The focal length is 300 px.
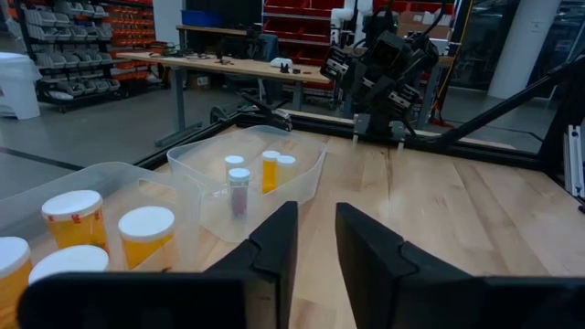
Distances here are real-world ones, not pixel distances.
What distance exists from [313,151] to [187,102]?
346.3cm

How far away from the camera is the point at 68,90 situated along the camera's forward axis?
10.785 feet

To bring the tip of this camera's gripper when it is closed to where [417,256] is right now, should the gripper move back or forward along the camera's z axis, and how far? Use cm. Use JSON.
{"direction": "back", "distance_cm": 4.3}

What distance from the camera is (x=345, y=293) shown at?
292 millimetres

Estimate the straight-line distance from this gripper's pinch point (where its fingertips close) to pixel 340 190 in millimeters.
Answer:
383

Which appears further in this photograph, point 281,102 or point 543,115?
point 543,115

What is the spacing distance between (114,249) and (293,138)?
0.446 metres

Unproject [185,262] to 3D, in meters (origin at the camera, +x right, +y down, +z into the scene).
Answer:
(-0.114, 0.099, 0.307)

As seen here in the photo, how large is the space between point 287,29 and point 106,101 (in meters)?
2.461

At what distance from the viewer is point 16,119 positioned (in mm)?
2945

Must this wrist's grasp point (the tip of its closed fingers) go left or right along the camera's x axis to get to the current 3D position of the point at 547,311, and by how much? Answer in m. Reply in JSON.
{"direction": "right", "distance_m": 0.021}

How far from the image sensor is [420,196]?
49.1cm

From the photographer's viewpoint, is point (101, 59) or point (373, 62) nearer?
point (373, 62)

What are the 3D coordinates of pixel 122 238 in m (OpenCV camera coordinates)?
(-0.147, 0.061, 0.251)

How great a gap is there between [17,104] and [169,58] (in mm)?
1803

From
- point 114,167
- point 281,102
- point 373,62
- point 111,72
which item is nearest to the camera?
point 114,167

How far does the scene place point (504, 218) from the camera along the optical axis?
1.478 feet

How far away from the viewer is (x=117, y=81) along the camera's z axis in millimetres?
3750

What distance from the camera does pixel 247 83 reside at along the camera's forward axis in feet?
12.304

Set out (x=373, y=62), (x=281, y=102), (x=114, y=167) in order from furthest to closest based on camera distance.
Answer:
(x=281, y=102) > (x=373, y=62) > (x=114, y=167)

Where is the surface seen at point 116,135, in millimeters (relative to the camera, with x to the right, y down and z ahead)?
(-1692, -301, 2789)

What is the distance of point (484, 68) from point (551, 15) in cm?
89.7

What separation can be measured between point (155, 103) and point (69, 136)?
4.305ft

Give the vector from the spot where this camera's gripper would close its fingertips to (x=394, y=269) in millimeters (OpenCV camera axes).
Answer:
(11, 2, -48)

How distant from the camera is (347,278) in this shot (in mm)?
90

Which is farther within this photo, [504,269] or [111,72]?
[111,72]

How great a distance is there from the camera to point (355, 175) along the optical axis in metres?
0.539
